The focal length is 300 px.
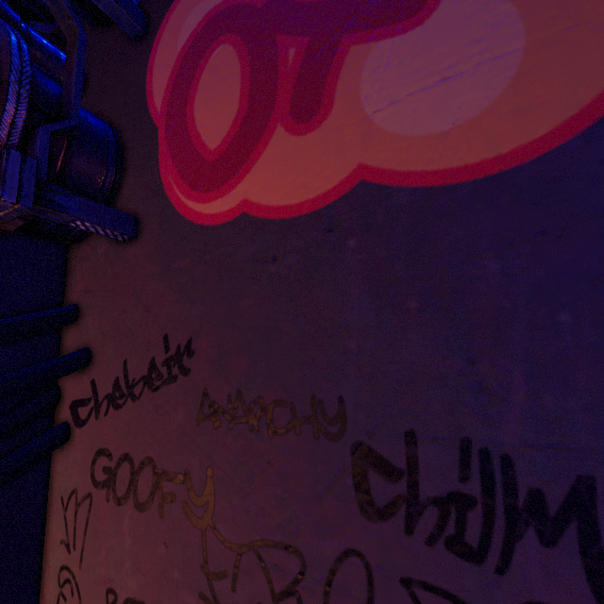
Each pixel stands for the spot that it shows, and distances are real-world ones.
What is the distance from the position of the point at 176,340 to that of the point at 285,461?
122cm

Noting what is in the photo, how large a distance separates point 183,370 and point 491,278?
6.94 feet

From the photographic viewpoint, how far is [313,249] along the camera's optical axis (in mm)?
1956

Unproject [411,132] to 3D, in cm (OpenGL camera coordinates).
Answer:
(65, 99, -177)

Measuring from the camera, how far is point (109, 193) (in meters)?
2.90

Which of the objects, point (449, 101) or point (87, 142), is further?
point (87, 142)

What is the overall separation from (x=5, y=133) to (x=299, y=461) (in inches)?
115

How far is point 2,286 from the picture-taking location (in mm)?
2682

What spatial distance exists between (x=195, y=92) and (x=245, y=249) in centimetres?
160

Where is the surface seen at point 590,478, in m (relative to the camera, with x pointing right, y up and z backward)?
(1.21, -0.74, -1.27)

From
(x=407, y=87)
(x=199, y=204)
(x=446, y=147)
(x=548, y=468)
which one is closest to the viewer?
(x=548, y=468)

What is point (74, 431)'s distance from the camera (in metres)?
2.79

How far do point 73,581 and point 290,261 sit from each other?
10.7 ft

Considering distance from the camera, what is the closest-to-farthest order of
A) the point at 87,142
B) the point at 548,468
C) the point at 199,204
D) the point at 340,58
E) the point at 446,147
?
the point at 548,468 < the point at 446,147 < the point at 340,58 < the point at 199,204 < the point at 87,142

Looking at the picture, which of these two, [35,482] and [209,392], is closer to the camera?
[209,392]

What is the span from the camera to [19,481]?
8.73 ft

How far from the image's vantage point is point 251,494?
1.93 metres

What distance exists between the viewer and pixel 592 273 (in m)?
1.35

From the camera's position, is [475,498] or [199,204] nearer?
[475,498]

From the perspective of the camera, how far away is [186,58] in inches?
108

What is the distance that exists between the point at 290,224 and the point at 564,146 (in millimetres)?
1488

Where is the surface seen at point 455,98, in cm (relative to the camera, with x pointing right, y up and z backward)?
(86, 114, -169)

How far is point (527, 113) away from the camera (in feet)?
5.03
